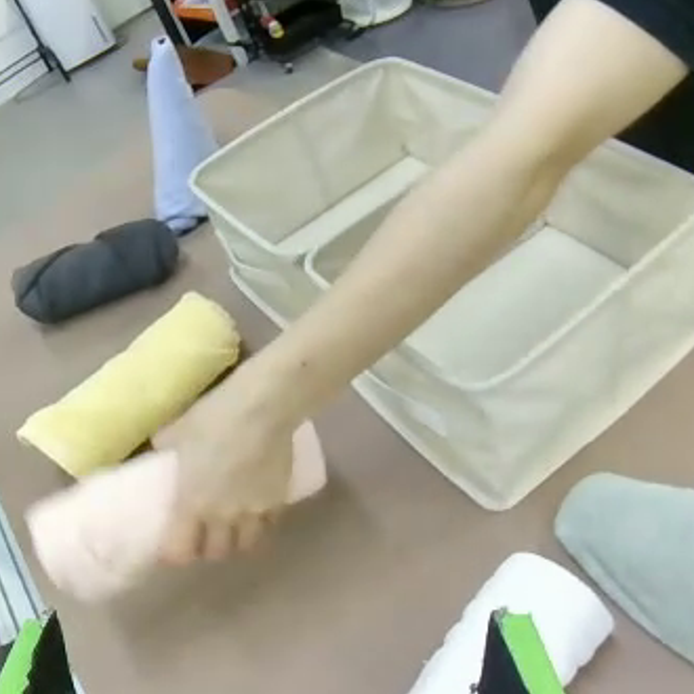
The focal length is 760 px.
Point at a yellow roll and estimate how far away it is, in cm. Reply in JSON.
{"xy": [148, 385], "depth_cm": 71.2}
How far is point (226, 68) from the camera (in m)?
3.224
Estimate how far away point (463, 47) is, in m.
2.713
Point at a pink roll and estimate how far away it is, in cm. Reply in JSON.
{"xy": [97, 533], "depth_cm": 52.5}
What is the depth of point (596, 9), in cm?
39.8
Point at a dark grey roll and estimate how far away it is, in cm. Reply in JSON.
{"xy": [129, 259], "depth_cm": 86.0}
